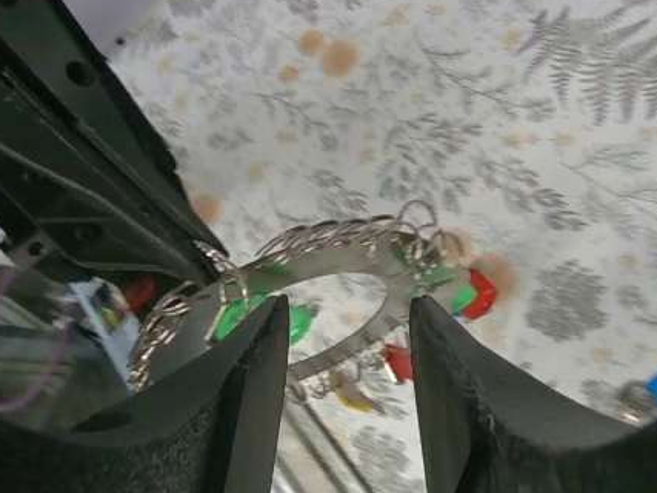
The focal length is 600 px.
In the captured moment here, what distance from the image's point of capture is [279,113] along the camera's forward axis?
59.6 centimetres

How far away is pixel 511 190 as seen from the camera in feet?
1.584

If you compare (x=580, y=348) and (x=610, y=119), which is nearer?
(x=580, y=348)

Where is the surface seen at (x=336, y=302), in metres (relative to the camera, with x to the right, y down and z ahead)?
(0.007, 0.048, 0.524)

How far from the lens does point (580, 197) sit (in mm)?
459

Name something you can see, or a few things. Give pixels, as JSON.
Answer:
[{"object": "keyring", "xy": [363, 259]}]

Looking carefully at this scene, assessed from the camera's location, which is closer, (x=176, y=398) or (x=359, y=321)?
(x=176, y=398)

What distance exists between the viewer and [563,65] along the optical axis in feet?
1.602

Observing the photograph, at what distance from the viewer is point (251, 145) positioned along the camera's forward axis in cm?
60.1

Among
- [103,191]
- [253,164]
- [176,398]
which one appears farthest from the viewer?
[253,164]

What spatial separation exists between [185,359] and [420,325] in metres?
0.106

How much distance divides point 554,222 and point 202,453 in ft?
1.438

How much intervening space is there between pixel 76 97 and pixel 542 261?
1.195ft

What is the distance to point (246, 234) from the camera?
1.897ft

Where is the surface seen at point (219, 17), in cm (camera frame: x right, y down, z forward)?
(-12.0, -25.1, 66.0)

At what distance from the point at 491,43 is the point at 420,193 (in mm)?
147

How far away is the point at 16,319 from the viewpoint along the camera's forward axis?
0.682m

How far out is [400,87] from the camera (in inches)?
21.54
